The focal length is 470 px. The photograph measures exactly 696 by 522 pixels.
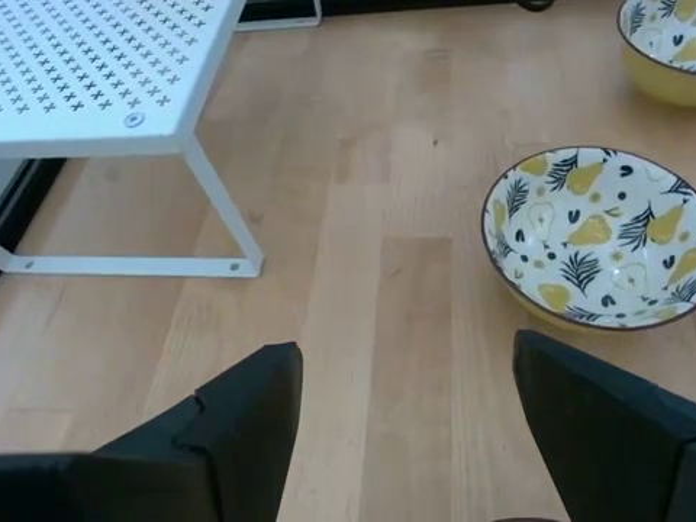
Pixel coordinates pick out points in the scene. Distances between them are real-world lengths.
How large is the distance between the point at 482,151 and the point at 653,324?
19.0cm

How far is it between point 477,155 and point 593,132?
0.090 m

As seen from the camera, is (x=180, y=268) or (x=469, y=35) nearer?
(x=180, y=268)

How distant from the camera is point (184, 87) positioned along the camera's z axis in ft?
0.763

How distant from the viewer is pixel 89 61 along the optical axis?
26.1 cm

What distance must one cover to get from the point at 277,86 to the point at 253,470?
0.424 meters

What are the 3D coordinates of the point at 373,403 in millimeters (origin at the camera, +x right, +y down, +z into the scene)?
(15, 83, 271)

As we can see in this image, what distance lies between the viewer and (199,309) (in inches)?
12.79

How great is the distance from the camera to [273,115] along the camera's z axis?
0.422m

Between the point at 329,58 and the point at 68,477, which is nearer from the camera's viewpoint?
the point at 68,477

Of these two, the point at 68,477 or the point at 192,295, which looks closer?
the point at 68,477

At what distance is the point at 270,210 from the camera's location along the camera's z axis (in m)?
0.362

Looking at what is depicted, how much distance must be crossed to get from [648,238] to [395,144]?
0.194 m

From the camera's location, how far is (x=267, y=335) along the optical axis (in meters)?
0.306

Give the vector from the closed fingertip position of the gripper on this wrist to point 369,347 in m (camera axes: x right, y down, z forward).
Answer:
(0.000, 0.033, 0.181)

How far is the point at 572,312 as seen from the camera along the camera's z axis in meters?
0.266

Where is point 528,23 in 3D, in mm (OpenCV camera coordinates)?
(170, -223, 437)

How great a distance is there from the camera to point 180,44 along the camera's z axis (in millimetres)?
255

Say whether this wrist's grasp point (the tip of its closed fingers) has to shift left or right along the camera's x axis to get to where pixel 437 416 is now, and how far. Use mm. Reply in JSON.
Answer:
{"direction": "right", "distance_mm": 37}

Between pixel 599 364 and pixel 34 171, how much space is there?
0.461m

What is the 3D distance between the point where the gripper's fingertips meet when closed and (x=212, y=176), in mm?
187

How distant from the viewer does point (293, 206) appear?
0.361m

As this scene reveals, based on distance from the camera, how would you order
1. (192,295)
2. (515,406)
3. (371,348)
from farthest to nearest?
(192,295) > (371,348) > (515,406)

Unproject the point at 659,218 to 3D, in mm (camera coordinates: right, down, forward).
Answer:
(181, -25, 267)

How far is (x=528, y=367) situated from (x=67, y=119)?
0.241 meters

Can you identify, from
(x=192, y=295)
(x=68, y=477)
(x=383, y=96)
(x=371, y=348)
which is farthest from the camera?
(x=383, y=96)

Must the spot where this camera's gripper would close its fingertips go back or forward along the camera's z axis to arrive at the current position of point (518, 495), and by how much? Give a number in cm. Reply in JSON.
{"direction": "forward", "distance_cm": 12.5}
